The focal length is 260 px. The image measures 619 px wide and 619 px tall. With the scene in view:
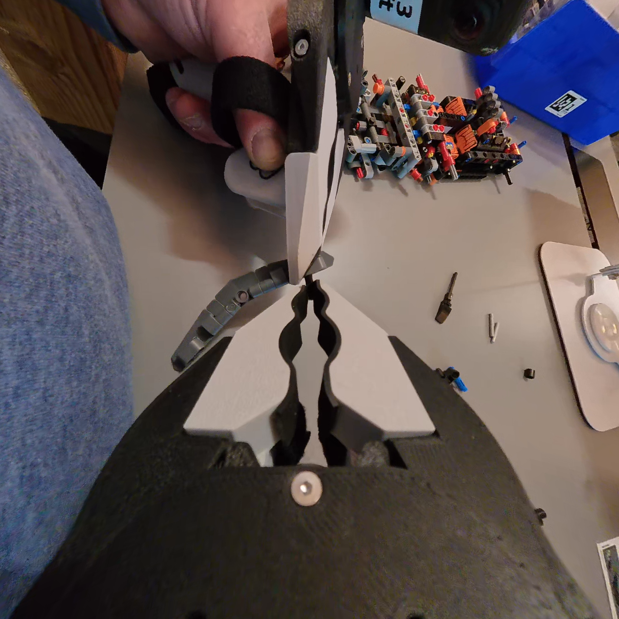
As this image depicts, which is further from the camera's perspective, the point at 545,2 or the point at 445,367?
the point at 545,2

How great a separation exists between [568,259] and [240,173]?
0.427 meters

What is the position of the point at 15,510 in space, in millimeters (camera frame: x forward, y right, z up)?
(75, -85, -58)

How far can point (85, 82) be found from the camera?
1.596 ft

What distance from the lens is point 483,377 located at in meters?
0.244

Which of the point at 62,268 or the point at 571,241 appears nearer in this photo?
the point at 62,268

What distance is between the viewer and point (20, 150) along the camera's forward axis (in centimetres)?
8.8

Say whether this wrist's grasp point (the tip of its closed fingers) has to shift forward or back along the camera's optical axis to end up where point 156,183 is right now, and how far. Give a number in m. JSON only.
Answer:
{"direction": "forward", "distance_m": 0.020}

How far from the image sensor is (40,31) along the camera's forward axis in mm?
412

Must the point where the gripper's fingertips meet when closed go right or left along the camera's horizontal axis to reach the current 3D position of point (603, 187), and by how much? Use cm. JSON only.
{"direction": "right", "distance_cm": 49.7}

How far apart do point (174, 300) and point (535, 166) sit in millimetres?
496

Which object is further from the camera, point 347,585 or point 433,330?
point 433,330

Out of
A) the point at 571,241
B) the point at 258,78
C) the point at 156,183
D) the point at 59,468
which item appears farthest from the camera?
the point at 571,241

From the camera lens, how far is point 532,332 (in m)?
0.285

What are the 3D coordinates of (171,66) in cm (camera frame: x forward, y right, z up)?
(15.0, -8.0, 14.0)

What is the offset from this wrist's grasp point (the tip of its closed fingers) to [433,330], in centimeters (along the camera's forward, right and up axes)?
(8.2, 11.1, -3.4)

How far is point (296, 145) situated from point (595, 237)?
1.703ft

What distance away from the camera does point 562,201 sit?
37.6 centimetres

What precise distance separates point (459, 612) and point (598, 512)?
386 millimetres

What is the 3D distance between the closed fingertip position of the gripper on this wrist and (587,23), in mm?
437

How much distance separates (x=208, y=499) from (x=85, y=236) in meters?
0.125

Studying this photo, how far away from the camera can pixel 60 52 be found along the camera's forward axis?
0.439 m

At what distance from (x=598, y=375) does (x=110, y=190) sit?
0.512 m

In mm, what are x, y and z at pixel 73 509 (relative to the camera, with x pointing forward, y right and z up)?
(93, -84, -71)

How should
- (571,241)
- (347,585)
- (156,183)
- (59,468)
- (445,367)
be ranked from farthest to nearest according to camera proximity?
(571,241), (445,367), (156,183), (59,468), (347,585)

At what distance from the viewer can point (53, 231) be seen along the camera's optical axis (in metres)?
0.096

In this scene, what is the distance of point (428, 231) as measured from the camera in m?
0.260
